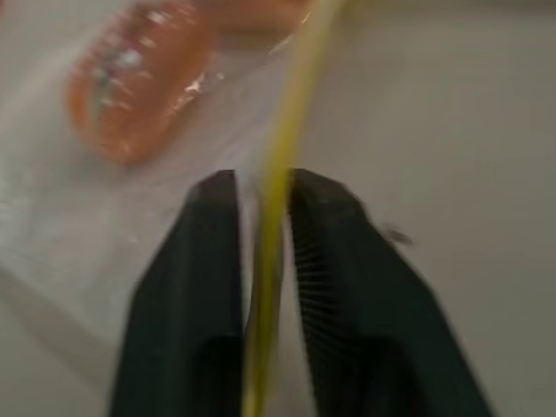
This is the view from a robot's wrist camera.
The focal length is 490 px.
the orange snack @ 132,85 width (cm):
4.6
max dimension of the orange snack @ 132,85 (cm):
7.2
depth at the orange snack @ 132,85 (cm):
18.9
